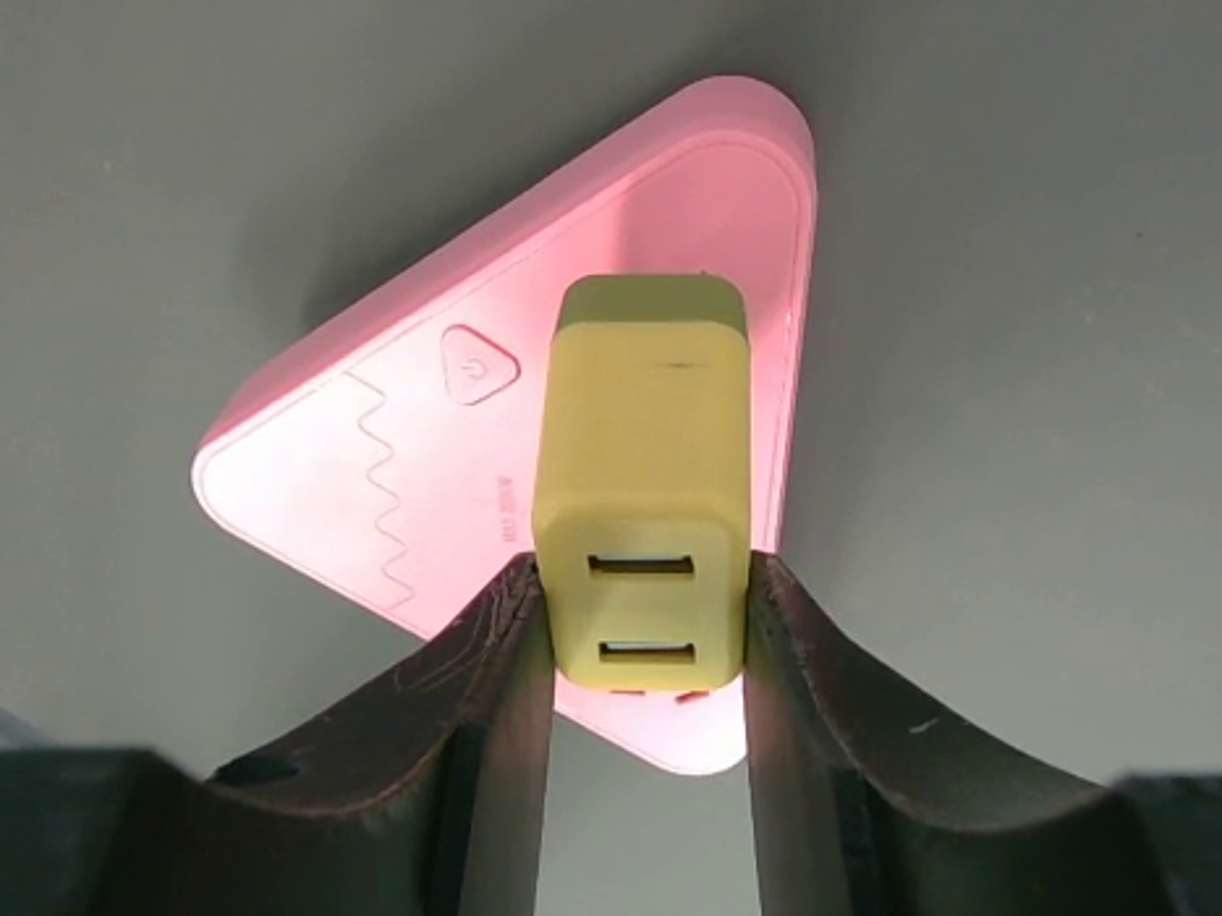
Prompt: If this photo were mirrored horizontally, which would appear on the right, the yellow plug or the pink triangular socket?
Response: the pink triangular socket

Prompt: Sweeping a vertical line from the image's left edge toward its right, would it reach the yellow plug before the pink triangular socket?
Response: no

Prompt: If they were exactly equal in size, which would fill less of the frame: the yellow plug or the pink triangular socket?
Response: the pink triangular socket

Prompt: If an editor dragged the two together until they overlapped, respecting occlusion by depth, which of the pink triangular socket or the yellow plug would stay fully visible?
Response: the yellow plug

